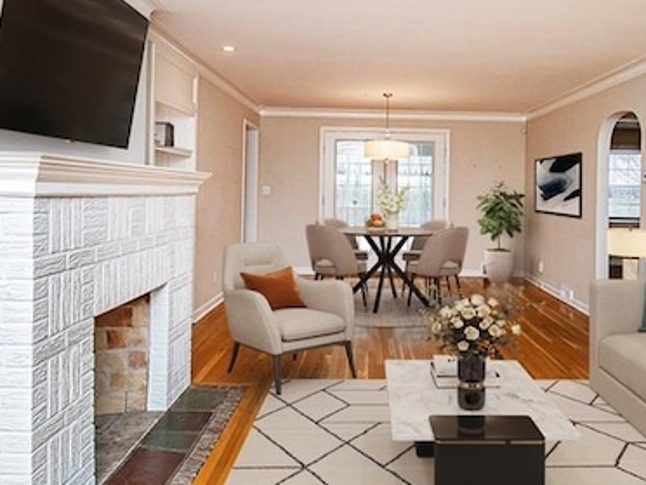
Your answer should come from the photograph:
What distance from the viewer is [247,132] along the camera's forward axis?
896 centimetres

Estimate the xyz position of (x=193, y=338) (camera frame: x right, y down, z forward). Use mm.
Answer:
(-1086, 809, 5689)

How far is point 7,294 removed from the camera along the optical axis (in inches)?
93.9

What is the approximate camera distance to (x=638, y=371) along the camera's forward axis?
3.34 metres

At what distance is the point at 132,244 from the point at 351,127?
20.8 feet

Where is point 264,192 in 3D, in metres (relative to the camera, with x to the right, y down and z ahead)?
(-0.82, -0.74, 9.46)

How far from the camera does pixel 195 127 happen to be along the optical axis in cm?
593

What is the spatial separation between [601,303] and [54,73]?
3284 millimetres

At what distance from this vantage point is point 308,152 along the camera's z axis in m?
9.39

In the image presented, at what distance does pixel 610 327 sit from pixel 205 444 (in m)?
2.51

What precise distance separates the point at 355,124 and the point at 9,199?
24.0 feet

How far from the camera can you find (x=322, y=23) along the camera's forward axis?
4.42 metres

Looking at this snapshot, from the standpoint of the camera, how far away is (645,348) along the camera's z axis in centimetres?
345

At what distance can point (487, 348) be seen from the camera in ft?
9.40

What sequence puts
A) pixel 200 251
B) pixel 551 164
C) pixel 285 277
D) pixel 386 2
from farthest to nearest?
pixel 551 164 → pixel 200 251 → pixel 285 277 → pixel 386 2

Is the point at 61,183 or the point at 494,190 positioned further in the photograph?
the point at 494,190

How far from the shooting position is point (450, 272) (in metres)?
7.00

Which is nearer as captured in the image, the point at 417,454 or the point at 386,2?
the point at 417,454

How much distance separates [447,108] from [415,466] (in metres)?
6.46

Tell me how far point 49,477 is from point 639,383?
2.82m

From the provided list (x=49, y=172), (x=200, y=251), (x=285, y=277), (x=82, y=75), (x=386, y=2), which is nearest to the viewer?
(x=49, y=172)

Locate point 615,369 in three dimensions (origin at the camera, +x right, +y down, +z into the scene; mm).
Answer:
(1739, 753, 3683)

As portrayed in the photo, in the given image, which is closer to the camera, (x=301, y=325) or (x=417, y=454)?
(x=417, y=454)
